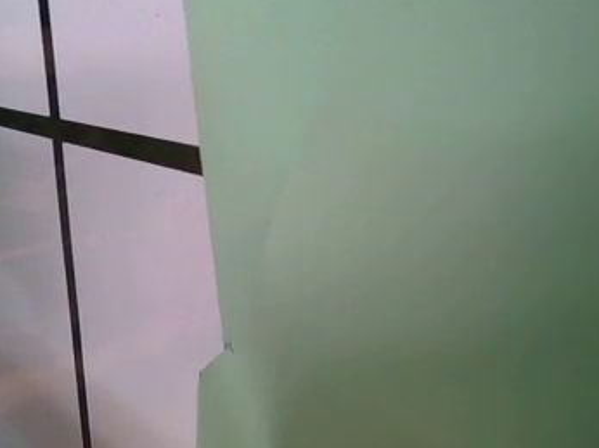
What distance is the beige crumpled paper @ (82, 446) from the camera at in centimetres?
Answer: There isn't a beige crumpled paper in this view.
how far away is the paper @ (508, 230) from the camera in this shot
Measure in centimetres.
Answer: 6.3 cm
